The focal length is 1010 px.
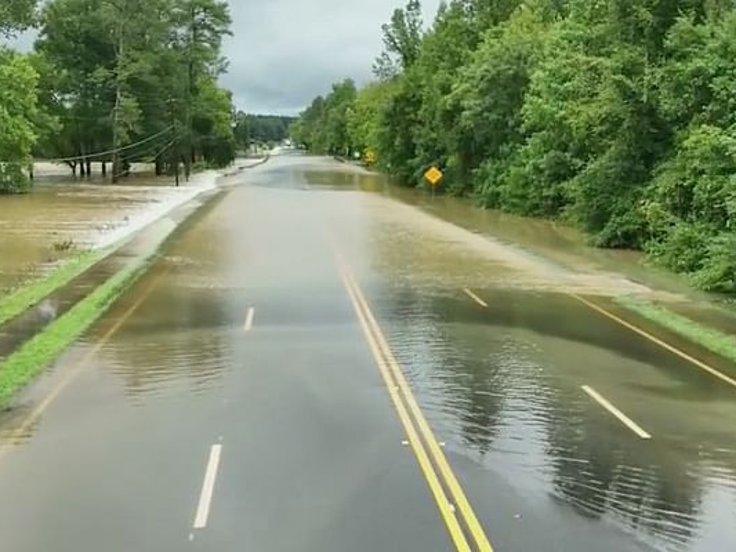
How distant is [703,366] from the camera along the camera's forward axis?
15285 millimetres

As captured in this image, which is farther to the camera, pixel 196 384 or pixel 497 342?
pixel 497 342

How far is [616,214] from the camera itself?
114 ft

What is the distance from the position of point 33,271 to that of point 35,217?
77.0 feet

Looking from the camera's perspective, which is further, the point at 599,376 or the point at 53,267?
the point at 53,267

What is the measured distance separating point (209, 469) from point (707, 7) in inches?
1106

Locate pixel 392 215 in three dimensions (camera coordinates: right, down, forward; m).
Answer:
(1.20, -2.91, 48.63)

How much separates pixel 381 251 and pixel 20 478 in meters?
22.6

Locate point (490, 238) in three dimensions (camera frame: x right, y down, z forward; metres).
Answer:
(4.63, -1.43, 37.91)

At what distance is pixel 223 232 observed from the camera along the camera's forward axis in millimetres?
38371

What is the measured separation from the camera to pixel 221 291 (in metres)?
22.6

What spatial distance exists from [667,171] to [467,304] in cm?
1288

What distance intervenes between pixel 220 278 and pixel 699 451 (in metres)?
16.1

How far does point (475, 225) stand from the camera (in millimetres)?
43847

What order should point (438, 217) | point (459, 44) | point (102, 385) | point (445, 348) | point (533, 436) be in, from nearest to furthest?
point (533, 436)
point (102, 385)
point (445, 348)
point (438, 217)
point (459, 44)

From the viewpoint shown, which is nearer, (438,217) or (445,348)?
(445,348)

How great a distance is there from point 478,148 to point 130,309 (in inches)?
1794

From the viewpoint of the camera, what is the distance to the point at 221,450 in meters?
10.5

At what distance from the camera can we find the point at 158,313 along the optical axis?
19.5 m

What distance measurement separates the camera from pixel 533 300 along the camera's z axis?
2191 centimetres

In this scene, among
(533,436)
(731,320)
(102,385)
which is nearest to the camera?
(533,436)

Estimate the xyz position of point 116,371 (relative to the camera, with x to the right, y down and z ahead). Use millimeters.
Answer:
(-3595, 1373, 14380)

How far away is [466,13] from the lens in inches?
2889
